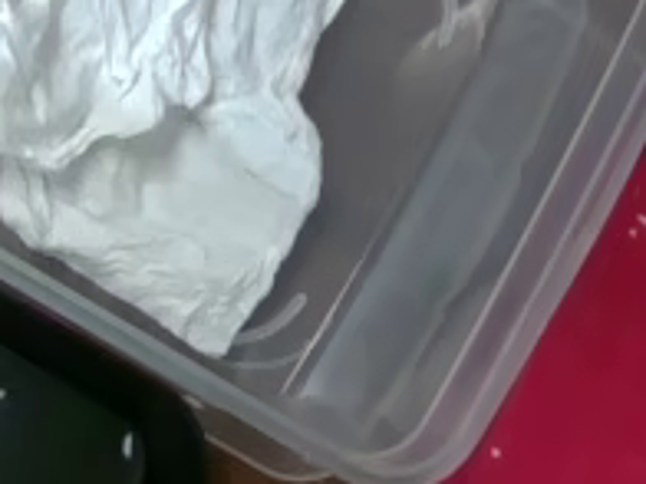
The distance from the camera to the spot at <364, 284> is 0.317 m.
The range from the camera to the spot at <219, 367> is 0.298 m.
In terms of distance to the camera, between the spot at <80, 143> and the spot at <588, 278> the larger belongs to the spot at <588, 278>.
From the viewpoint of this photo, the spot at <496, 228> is 0.326 m away.
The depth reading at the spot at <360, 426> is 0.304 m.
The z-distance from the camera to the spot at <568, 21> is 0.335 m.
